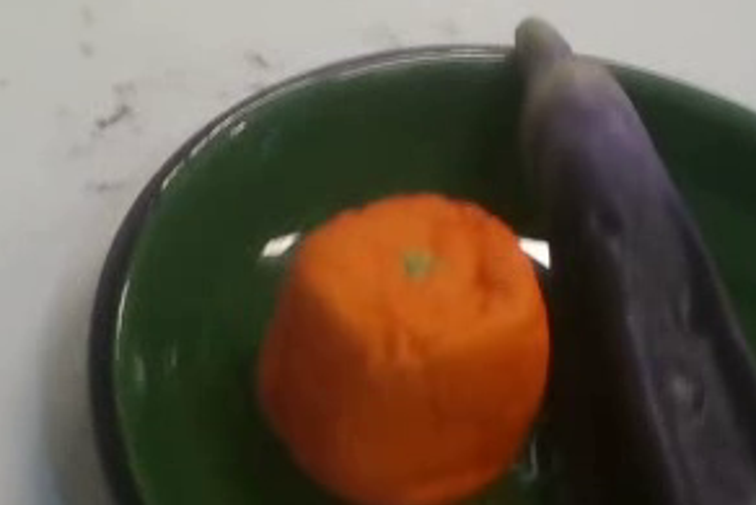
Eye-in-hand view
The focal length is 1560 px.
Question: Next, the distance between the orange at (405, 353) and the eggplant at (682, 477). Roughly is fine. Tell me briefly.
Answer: Approximately 62 mm.

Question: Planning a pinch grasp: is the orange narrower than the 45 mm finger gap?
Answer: No.

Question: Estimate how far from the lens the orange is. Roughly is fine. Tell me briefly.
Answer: About 319 mm from the camera.

